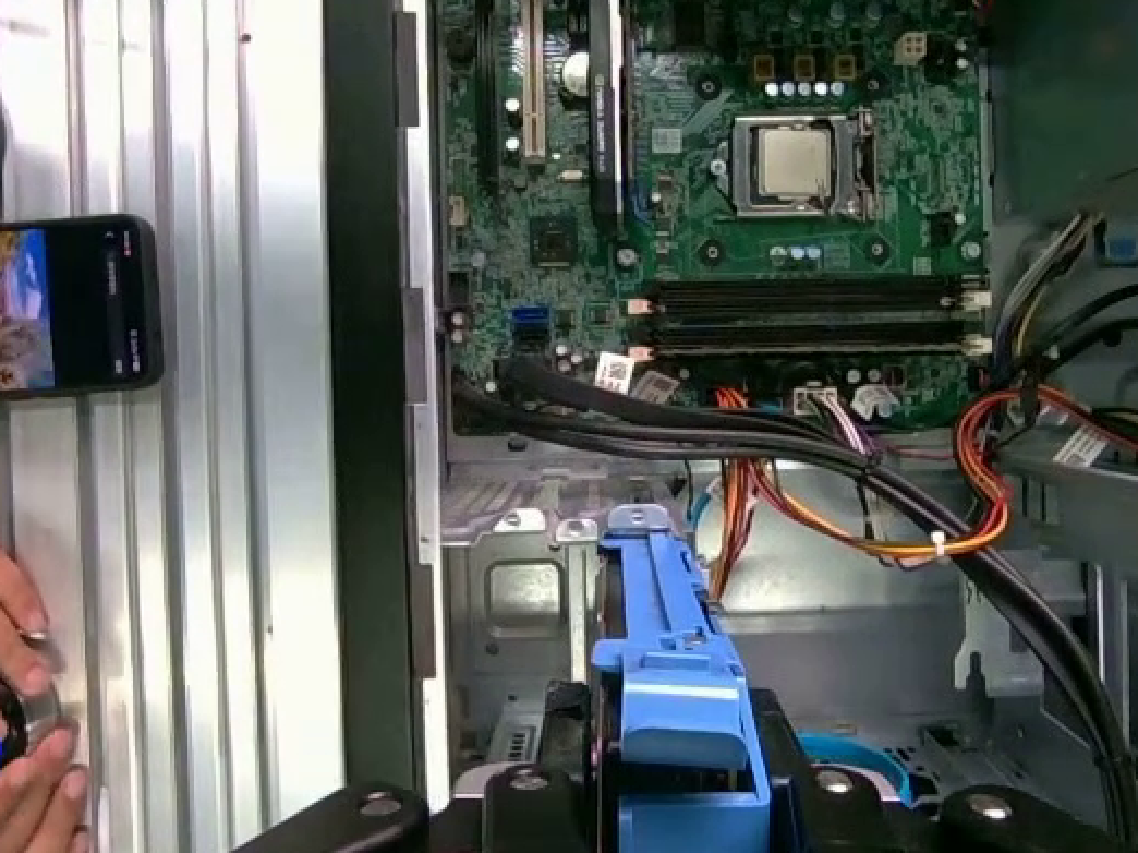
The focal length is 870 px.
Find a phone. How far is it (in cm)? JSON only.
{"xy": [33, 306], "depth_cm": 38.6}
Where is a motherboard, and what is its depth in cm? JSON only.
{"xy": [711, 169], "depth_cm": 38.5}
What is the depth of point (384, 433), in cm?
23.1
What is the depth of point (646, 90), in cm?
38.7
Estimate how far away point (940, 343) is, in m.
0.38
